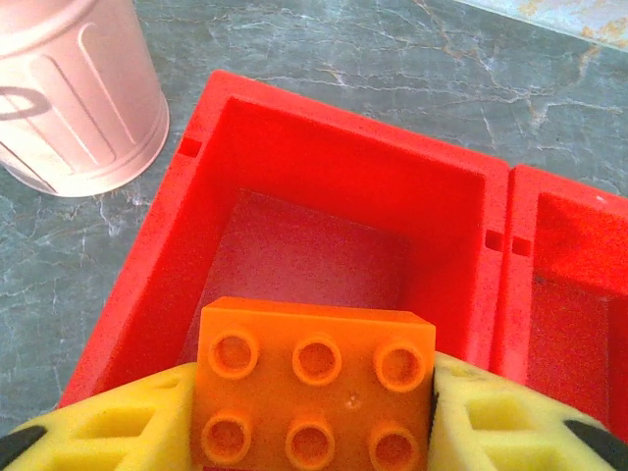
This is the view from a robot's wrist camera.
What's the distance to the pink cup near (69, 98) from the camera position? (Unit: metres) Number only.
0.142
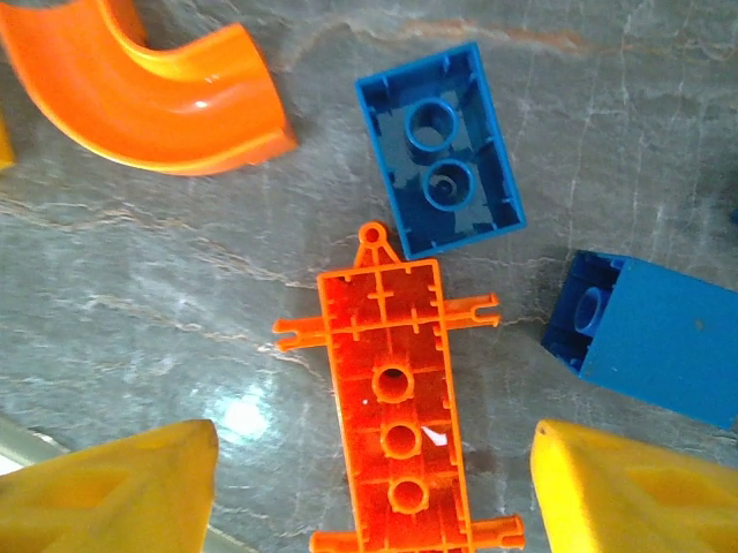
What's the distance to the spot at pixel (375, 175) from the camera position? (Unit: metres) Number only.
0.138
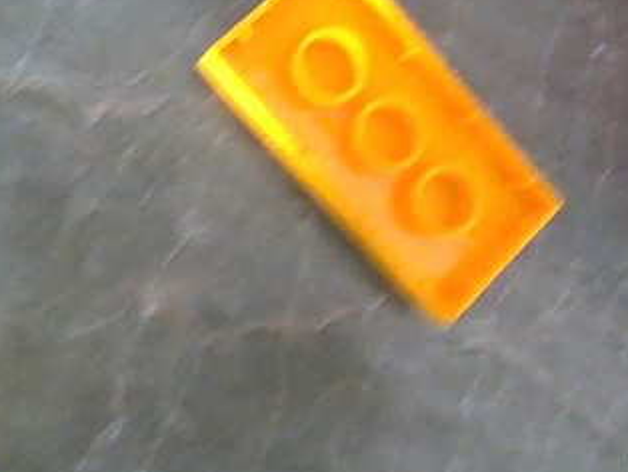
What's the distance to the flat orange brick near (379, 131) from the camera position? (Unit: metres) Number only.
0.138
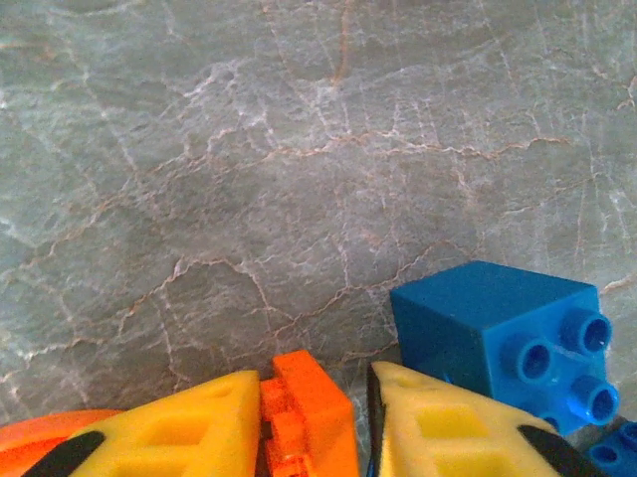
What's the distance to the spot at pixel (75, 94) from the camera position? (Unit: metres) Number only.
0.085
